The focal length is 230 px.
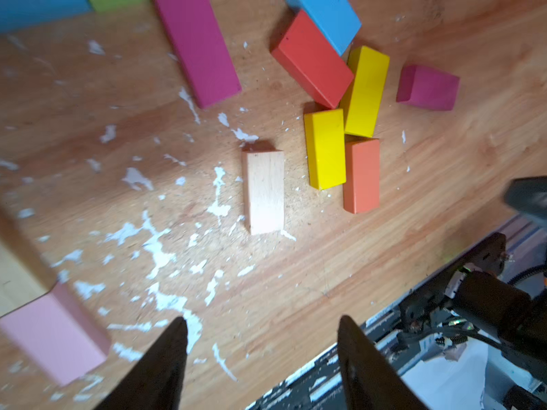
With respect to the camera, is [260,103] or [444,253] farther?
[444,253]

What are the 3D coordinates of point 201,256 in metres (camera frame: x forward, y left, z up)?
(0.179, 0.057, -0.038)

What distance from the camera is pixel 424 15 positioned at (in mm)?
208

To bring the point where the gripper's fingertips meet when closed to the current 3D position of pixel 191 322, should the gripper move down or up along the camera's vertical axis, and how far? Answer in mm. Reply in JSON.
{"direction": "down", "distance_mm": 44}

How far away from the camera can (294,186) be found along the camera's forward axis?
198 mm

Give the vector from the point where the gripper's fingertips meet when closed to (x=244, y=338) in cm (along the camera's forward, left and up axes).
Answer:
(12.0, 2.3, -6.8)

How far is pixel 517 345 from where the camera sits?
0.270 metres

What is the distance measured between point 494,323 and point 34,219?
0.447m

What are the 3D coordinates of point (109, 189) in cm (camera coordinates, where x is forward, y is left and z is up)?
(14.3, 10.6, 0.9)

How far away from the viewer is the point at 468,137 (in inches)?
10.76

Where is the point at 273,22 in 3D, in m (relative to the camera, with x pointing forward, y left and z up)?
(0.159, 0.001, 0.121)

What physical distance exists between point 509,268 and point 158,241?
1.663ft

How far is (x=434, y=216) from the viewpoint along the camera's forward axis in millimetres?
283

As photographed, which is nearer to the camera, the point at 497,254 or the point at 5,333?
the point at 5,333

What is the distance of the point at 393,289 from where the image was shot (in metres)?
0.286

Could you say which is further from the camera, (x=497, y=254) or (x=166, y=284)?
(x=497, y=254)

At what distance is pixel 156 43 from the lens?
134mm

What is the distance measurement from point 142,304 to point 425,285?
0.329 m

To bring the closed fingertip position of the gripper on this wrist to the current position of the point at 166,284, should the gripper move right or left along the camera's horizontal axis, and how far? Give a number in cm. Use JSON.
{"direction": "left", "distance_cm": 7.8}

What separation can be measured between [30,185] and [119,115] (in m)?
0.063

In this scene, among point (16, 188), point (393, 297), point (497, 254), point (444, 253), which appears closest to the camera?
point (16, 188)

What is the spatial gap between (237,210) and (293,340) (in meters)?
0.149

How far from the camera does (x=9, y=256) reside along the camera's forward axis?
0.120 metres

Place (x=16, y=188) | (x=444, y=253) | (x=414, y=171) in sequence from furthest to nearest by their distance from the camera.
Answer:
1. (x=444, y=253)
2. (x=414, y=171)
3. (x=16, y=188)

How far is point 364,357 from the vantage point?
0.075 metres

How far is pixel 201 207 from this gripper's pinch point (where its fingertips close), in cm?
10.0

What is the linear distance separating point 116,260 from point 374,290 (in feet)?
0.852
